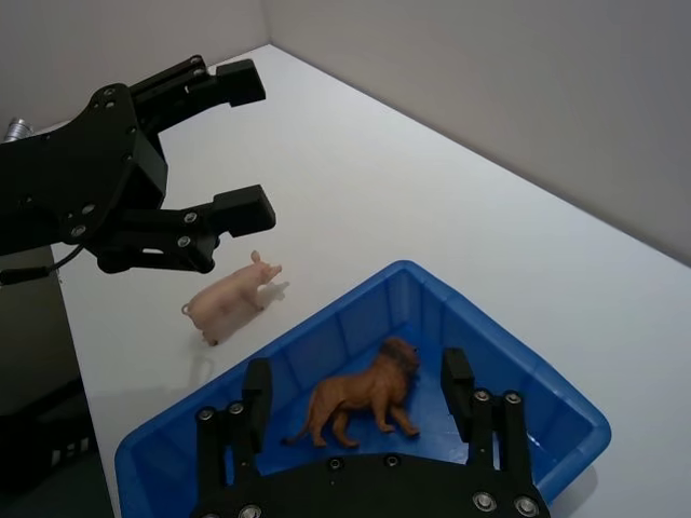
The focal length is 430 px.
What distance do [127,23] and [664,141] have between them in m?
0.834

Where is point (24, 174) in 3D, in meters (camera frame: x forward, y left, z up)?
(0.175, 0.133, 0.036)

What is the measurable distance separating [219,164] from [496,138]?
371 mm

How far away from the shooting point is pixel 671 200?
0.377m

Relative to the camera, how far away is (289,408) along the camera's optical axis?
1.084 feet

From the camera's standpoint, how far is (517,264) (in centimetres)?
40.7

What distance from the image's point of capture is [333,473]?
0.372 ft

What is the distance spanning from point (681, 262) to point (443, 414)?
0.278 meters

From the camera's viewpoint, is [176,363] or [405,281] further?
[176,363]

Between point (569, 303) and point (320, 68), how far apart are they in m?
0.607

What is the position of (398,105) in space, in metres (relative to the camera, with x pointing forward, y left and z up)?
(0.636, -0.083, 0.232)

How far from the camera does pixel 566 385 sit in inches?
9.78

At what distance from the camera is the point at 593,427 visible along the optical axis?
0.759ft

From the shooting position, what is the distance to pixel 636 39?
338 mm

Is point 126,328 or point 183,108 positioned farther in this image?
point 126,328

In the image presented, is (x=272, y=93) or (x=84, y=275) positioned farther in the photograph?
(x=272, y=93)

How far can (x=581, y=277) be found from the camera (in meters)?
0.386
